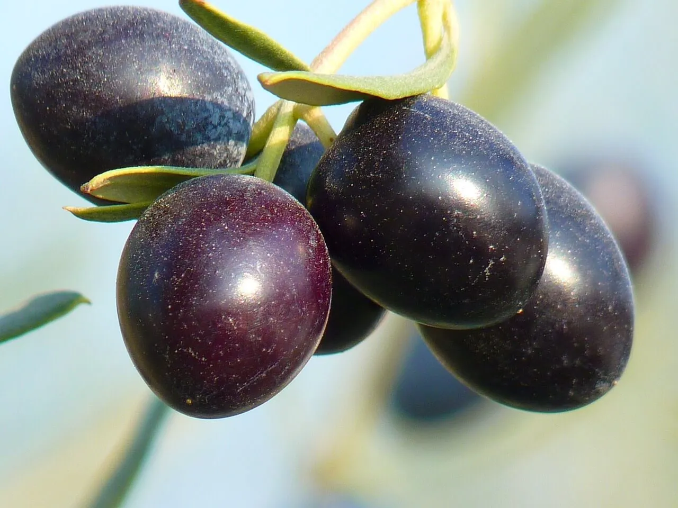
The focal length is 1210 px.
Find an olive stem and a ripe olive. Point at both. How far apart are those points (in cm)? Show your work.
Olive stem: at (276, 142), depth ≈ 9.4 cm
Ripe olive: at (130, 96), depth ≈ 9.8 cm
Gap in the image plane ≈ 1.3 cm
Depth gap = 9.8 - 9.4 = 0.4 cm
Total distance = √(gap in the image plane² + depth gap²) = √(1.3² + 0.4²) = 1.4 cm
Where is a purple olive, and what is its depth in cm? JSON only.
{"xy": [553, 318], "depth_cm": 10.1}
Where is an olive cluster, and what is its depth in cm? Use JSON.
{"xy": [324, 229], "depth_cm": 9.2}
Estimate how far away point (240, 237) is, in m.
0.084
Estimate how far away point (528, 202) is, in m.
0.090
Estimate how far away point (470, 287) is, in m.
0.089
